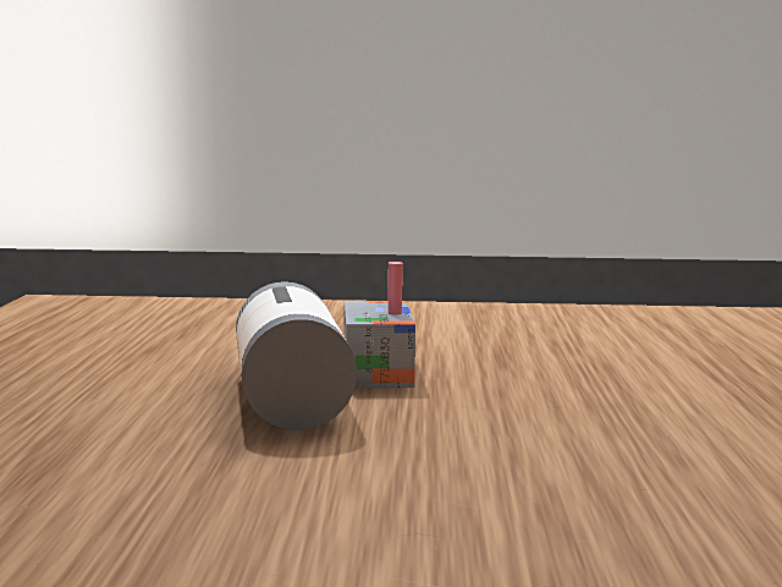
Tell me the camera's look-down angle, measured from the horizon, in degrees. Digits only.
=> 11
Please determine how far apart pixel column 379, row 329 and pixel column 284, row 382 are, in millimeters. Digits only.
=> 100
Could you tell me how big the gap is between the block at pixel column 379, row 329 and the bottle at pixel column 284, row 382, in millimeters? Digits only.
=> 5
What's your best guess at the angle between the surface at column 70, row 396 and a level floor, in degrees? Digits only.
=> 0
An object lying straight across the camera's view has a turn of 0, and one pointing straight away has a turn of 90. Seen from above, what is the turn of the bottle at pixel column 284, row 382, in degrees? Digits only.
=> 79
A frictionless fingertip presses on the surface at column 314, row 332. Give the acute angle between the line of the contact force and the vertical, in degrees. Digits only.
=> 90
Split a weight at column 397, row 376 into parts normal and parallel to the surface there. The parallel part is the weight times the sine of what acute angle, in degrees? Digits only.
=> 90
